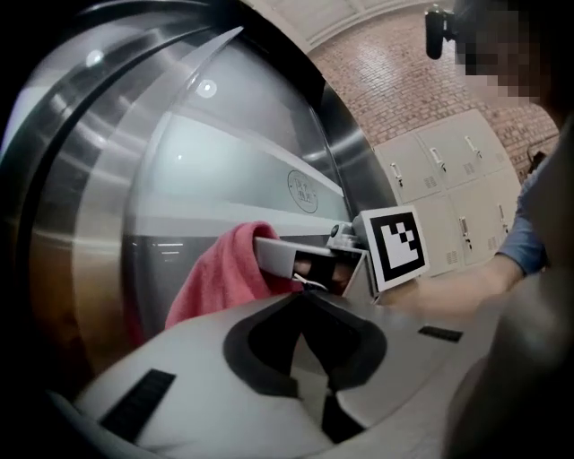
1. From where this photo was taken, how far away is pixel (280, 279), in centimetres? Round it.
Somewhere near 13 cm.
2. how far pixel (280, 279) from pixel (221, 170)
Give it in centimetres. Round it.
About 16 cm, straight-line.
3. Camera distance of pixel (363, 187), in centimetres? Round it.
That's 66 cm.
